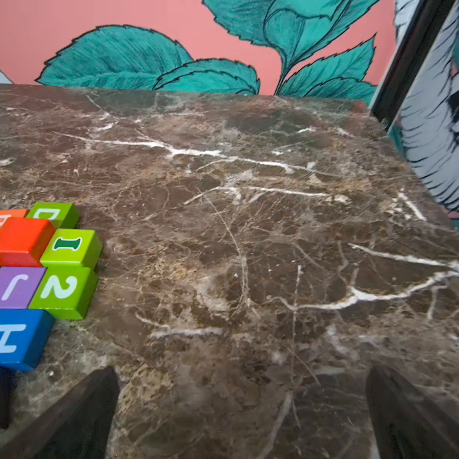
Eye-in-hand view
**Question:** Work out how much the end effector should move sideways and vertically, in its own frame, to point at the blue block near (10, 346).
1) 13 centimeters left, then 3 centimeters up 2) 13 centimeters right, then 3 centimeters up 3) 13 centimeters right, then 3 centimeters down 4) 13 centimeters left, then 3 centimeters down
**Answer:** 4

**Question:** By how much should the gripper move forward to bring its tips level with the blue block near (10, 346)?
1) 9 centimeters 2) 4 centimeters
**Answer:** 2

